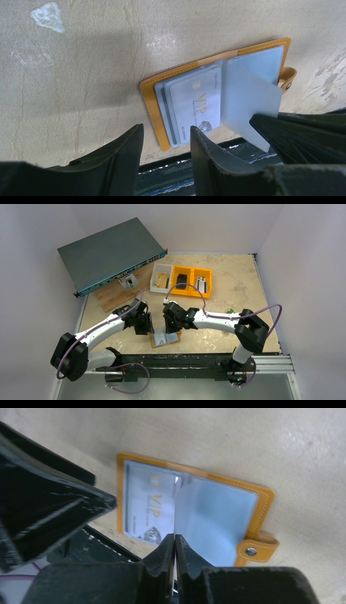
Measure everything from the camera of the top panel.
Looking at this frame, how far are the fingertips from the pale VIP credit card at (195, 100) in cm?
4.8 centimetres, roughly.
distance left right from fingers to the pale blue-grey sleeve at (248, 98) in cm?
It comes to 8.0 centimetres to the right.
The pale blue-grey sleeve at (248, 98): how far in front of the fingers, along the direction the hand points in cm?
Estimated 3.4 centimetres.
